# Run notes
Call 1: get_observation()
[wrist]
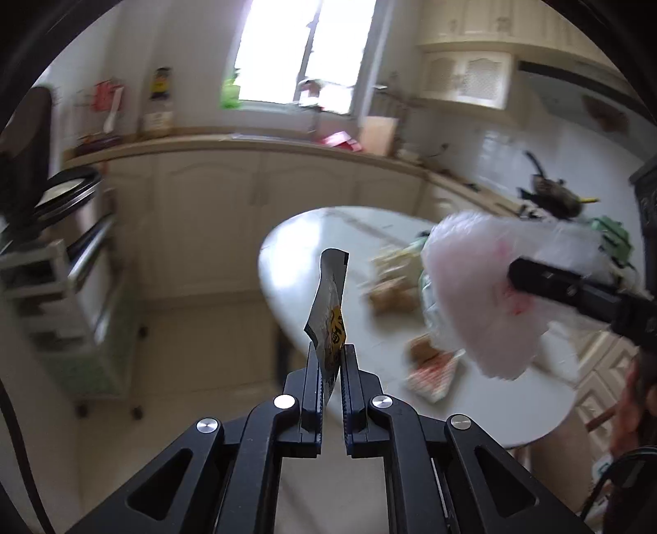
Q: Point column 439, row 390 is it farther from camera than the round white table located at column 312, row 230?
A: nope
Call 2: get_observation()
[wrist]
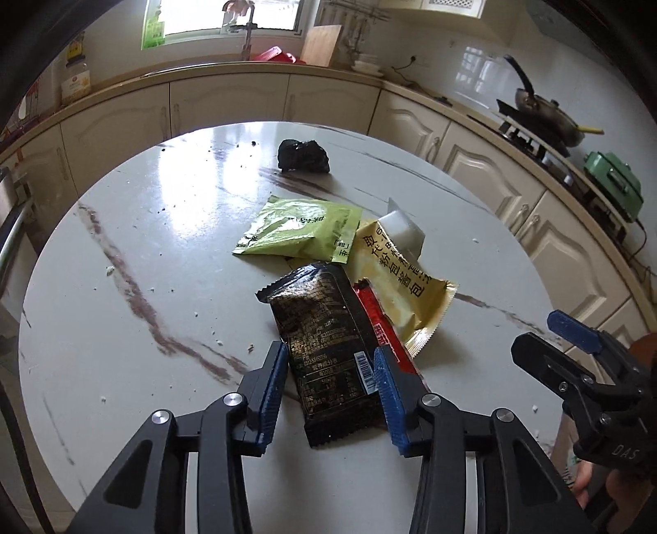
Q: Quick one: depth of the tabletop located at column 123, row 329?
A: around 127 millimeters
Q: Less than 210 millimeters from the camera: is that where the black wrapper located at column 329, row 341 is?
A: yep
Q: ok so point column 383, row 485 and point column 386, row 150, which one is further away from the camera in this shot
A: point column 386, row 150
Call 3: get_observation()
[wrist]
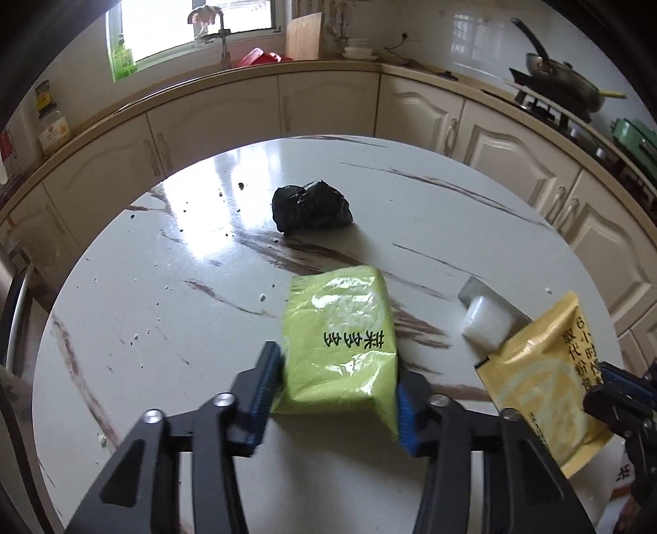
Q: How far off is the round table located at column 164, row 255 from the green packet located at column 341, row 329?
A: around 170 millimeters
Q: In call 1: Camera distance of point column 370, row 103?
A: around 1479 millimeters
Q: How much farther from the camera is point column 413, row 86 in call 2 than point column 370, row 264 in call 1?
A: 894 millimeters
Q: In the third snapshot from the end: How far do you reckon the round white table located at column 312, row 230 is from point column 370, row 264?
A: around 135 millimeters
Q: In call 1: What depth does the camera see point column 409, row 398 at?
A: around 219 millimeters
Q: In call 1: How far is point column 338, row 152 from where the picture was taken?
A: around 1041 millimeters
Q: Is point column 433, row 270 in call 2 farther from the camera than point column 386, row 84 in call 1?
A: nope
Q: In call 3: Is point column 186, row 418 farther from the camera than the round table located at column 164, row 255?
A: nope
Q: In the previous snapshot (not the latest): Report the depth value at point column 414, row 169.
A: around 370 millimeters
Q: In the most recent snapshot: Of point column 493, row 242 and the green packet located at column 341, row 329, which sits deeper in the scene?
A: point column 493, row 242
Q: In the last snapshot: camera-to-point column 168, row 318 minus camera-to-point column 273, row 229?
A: around -54 millimeters
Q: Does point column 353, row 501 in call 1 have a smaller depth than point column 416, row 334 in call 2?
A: nope
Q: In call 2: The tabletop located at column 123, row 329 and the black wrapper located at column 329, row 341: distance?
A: around 132 millimeters
